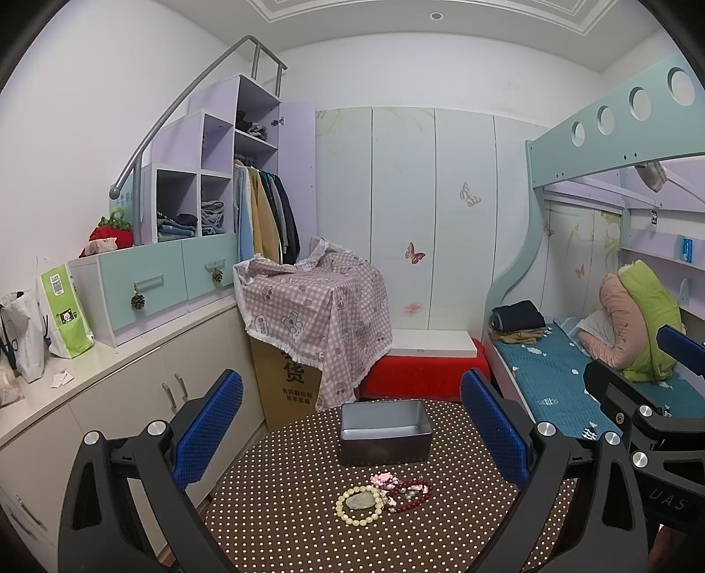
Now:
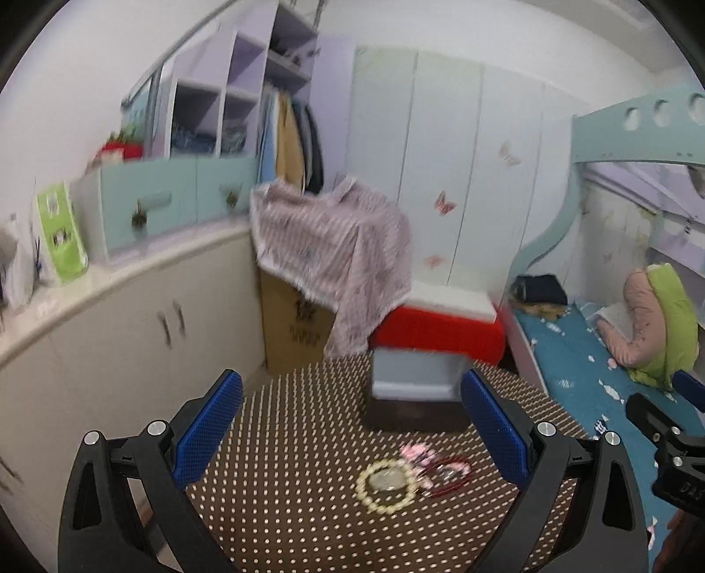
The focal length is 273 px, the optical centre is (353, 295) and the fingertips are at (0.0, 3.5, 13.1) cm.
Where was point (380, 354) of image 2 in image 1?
[347, 407]
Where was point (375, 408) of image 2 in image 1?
[348, 449]
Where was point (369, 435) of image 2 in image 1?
[344, 470]
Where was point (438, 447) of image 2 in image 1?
[401, 475]
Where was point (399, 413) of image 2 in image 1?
[369, 451]
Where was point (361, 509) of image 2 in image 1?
[341, 524]
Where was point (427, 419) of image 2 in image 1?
[393, 453]
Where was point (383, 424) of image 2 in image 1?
[355, 461]
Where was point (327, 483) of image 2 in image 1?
[313, 506]
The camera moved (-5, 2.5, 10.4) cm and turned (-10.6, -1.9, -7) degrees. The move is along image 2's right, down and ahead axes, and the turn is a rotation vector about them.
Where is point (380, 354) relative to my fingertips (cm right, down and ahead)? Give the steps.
Same point in image 1: (347, 407)
Lens distortion: small
Without the rotation = (347, 407) rotated by (10.6, 1.9, 7) degrees = (346, 351)
Disparity in x = 346 - 380 = -34 px
Pixels from centre = 346 - 353 = -7 px
Depth = (focal length * move right - pixels from centre * move ahead) / disparity = (273 * (-5) - (-7) * 10.4) / (-34) = (-1365 - (-72.8)) / (-34) = -1292.2 / (-34) = 38.0 cm
Right of the camera ≈ 3.9 cm
Down from the camera ≈ 8.3 cm
From the fingertips = (right, down, depth) - fingertips = (3.9, 8.3, 38.0) - (0.0, 3.5, 13.1) = (3.9, 4.8, 24.9) cm
Between the fingers? no
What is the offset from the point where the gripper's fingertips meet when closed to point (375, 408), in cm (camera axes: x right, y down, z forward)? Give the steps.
Same point in image 1: (348, 449)
Lens distortion: too large to triangulate
Depth ≈ 30.1 cm
Right of the camera ≈ 2.5 cm
Down from the camera ≈ 13.3 cm
From the fingertips = (right, down, depth) - fingertips = (2.5, 13.3, 30.1) - (0.0, 3.5, 13.1) = (2.5, 9.8, 17.0) cm
Between the fingers? no
